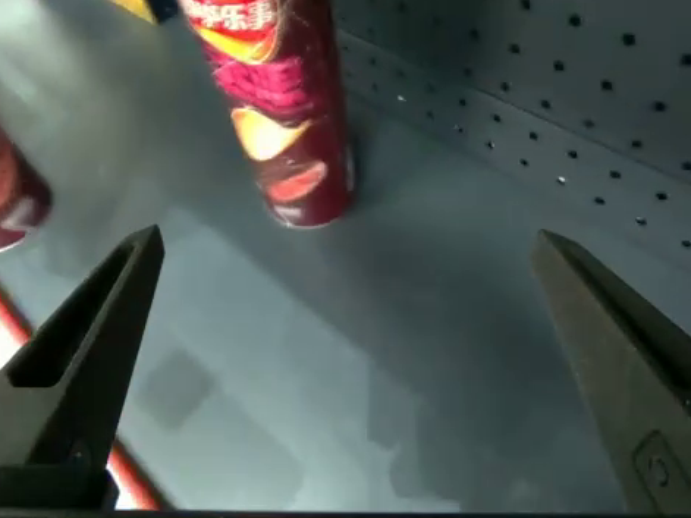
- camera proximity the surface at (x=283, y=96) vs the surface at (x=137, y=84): surface at (x=283, y=96)
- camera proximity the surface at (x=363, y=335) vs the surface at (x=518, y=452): surface at (x=518, y=452)
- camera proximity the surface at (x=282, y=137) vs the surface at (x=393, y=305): surface at (x=282, y=137)
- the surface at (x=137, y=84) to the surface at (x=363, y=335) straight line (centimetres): 30.9
